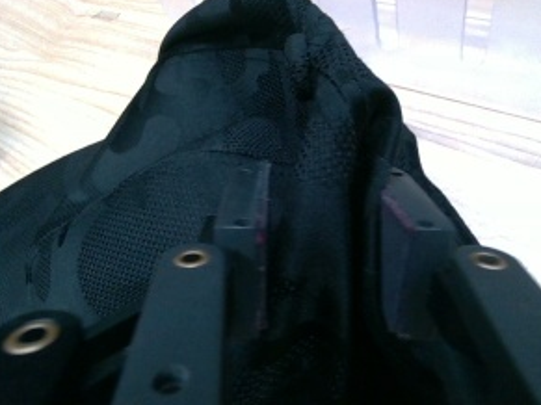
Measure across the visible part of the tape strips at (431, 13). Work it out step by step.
Real size ≈ 2.7 cm
Edge pixels: (396, 9), (463, 17)
Apparent size = √((463 − 396)² + (17 − 9)²) = 67 px
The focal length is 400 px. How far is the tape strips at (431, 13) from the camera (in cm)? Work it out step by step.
Distance from the camera = focal length × real size / apparent size = 400 × 2.7 / 67 = 16.1 cm
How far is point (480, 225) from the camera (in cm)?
16.6
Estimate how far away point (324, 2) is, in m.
0.187
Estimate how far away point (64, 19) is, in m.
0.316
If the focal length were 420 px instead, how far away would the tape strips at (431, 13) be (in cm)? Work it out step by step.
Distance from the camera = focal length × real size / apparent size = 420 × 2.7 / 67 = 16.9 cm
